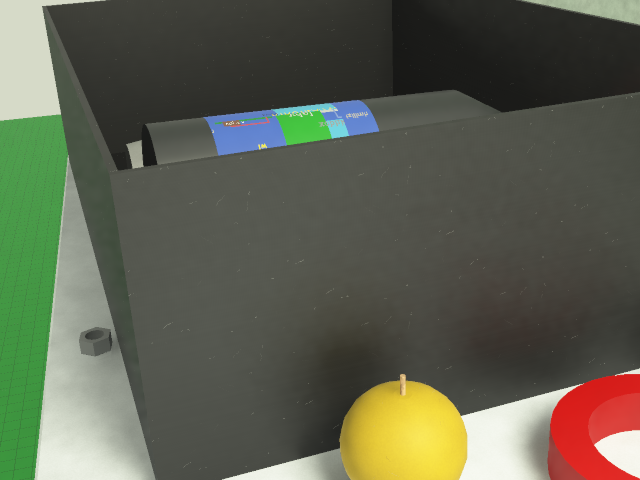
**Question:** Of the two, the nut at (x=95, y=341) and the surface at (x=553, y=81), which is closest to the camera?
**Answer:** The nut at (x=95, y=341).

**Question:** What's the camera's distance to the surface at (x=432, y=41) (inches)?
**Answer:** Approx. 36.1 in.

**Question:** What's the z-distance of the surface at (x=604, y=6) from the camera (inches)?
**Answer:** Approx. 160.1 in.

